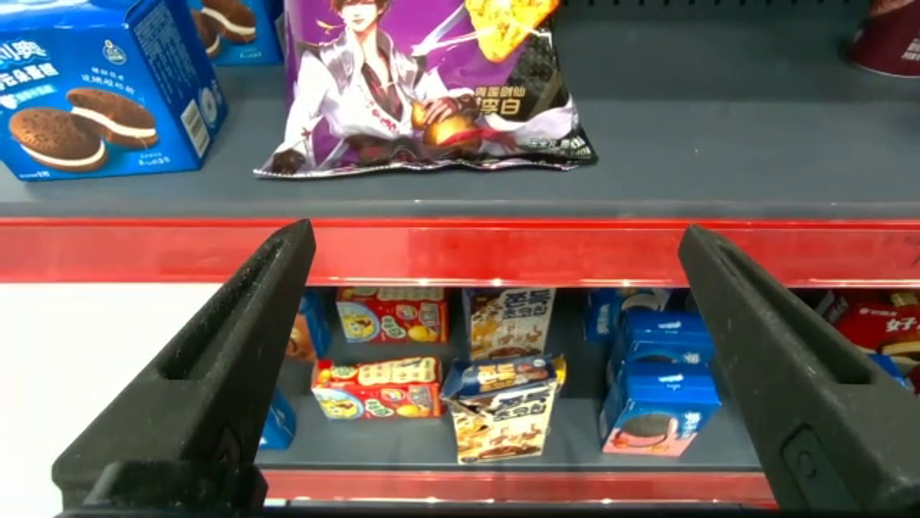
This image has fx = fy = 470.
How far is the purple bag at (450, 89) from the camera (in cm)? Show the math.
True size ≈ 14.6 cm
Edges: (292, 89), (567, 89)
Apparent size = 567 - 292 = 275 px
Depth = focal length × true size / apparent size = 470 × 14.6 / 275 = 25.0 cm
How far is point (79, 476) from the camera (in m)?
0.06
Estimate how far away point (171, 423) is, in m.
0.07
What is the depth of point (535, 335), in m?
0.60
